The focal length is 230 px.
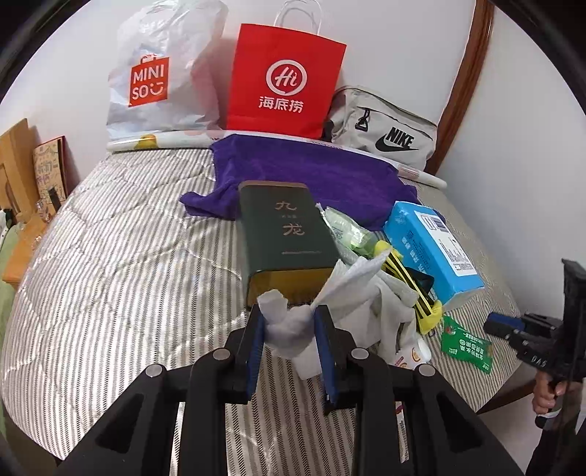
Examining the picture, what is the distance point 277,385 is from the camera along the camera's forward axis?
16.0cm

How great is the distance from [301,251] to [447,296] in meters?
0.178

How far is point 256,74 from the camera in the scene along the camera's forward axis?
35.0 cm

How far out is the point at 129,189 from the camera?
0.274m

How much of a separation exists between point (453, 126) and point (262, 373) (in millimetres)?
921

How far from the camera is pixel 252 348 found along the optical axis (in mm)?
82

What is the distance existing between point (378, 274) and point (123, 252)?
0.267 m

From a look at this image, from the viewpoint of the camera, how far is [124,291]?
0.176m

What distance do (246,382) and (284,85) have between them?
0.507 m

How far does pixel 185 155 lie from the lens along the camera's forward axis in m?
0.364

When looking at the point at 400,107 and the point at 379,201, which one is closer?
the point at 379,201

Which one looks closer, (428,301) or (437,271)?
(428,301)

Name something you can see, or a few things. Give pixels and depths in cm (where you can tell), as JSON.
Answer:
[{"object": "white shopping bag", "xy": [161, 73]}, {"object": "packet", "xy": [463, 344], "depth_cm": 21.5}, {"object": "green wipes pack", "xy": [348, 231], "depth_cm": 21.5}, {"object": "red bag", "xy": [286, 81], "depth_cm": 37.0}, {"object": "dark green box", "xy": [286, 234], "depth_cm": 18.2}, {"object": "yellow bag", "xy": [407, 275], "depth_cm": 19.8}]

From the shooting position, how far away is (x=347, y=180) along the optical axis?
40.7cm

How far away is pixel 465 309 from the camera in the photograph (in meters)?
0.258

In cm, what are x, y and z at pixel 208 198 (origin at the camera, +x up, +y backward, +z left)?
(6.5, -24.4, 9.3)

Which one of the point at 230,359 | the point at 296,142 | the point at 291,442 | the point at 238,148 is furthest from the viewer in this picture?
the point at 296,142

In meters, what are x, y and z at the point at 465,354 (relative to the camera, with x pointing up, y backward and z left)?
(-0.132, -0.206, -0.232)
